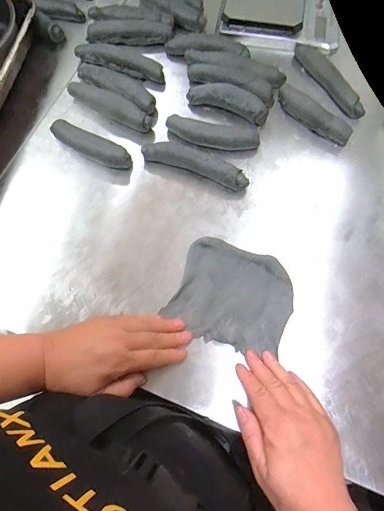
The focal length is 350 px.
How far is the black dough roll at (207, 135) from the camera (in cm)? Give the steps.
Edge pixels: (166, 126), (259, 142)
True size ≈ 13.1 cm
Apparent size = √((259 − 166)² + (142 − 126)²) = 94 px
Depth = focal length × true size / apparent size = 350 × 13.1 / 94 = 48.8 cm
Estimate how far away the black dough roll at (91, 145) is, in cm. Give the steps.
Edge pixels: (50, 126), (132, 167)
True size ≈ 12.5 cm
Apparent size = √((132 − 50)² + (167 − 126)²) = 92 px
Depth = focal length × true size / apparent size = 350 × 12.5 / 92 = 47.6 cm
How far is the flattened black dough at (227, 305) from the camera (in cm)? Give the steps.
Edge pixels: (181, 280), (290, 316)
True size ≈ 13.4 cm
Apparent size = √((290 − 181)² + (316 − 280)²) = 115 px
Depth = focal length × true size / apparent size = 350 × 13.4 / 115 = 40.8 cm
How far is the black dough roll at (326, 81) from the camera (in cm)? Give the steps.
Edge pixels: (297, 43), (363, 116)
True size ≈ 14.5 cm
Apparent size = √((363 − 297)² + (116 − 43)²) = 98 px
Depth = focal length × true size / apparent size = 350 × 14.5 / 98 = 51.8 cm
